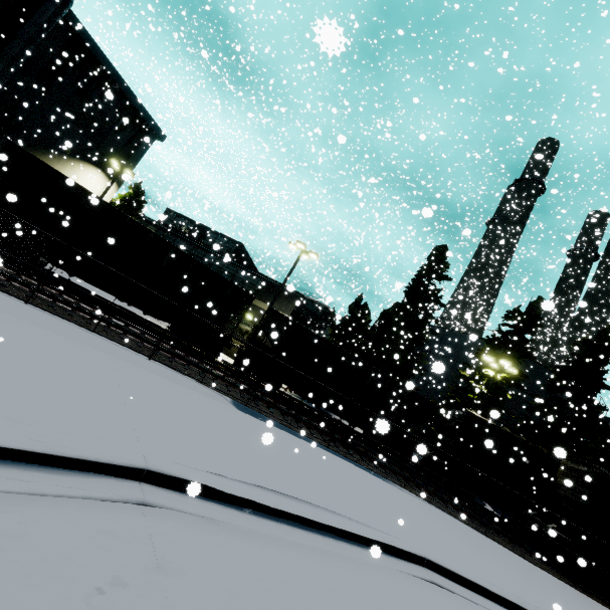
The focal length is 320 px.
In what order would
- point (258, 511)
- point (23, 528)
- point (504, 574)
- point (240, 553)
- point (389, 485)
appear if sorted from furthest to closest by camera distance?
point (389, 485) > point (504, 574) > point (258, 511) > point (240, 553) > point (23, 528)

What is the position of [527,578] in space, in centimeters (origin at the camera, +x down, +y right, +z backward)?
(874, 712, -1023)

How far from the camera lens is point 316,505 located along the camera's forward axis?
643cm

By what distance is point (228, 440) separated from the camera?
292 inches

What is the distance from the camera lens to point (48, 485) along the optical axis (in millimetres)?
3563

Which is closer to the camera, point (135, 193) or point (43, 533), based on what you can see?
point (43, 533)

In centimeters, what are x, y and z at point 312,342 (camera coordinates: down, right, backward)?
(220, 44, -1901)

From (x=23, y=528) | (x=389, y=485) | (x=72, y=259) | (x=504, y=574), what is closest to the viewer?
(x=23, y=528)

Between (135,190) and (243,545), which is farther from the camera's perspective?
(135,190)

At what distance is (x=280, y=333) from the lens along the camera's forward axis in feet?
61.5

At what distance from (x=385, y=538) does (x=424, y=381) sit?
2839 centimetres

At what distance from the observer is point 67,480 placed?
3.77m

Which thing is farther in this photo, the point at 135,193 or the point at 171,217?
the point at 171,217

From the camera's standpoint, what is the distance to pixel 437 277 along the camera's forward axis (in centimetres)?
3242

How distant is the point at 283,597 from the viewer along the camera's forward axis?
399 centimetres

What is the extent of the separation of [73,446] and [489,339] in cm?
2822

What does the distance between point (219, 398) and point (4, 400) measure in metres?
8.24

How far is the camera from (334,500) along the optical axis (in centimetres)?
740

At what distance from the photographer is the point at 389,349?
30858 mm

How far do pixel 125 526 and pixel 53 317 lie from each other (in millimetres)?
8823

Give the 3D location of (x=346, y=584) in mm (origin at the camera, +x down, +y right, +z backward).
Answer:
(4314, 644, -4977)

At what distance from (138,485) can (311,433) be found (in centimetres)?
1050

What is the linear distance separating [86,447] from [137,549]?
145 centimetres
